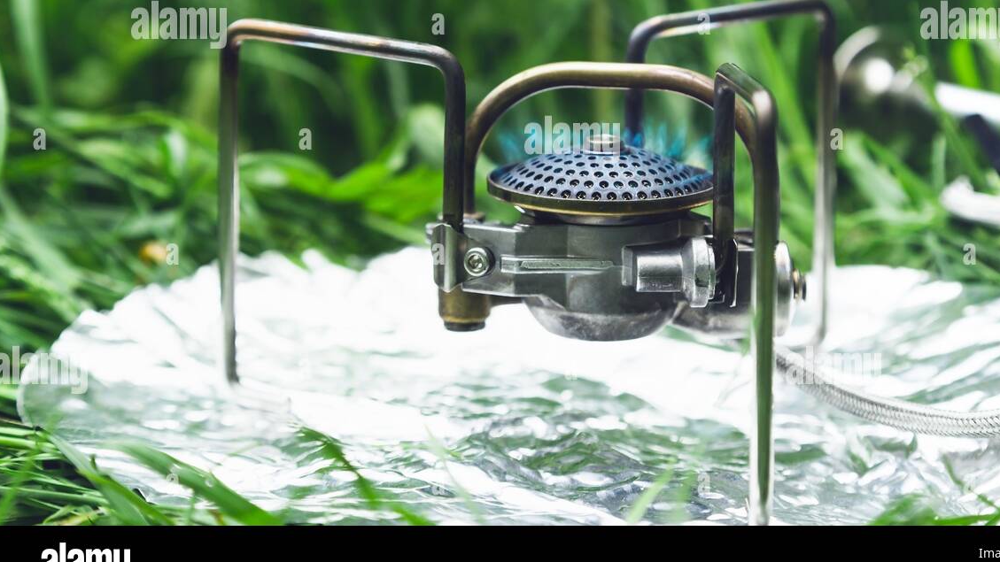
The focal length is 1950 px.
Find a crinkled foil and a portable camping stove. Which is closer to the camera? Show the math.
Crinkled foil: pixel (537, 402), depth ≈ 51.6 cm
Portable camping stove: pixel (601, 204), depth ≈ 45.6 cm
Compare the depths: 45.6 < 51.6
Closer to the camera: portable camping stove
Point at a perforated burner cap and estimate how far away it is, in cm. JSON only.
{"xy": [601, 182], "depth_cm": 46.0}
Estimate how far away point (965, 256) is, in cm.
63.0
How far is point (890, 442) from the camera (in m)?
0.494
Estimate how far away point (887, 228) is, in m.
0.672
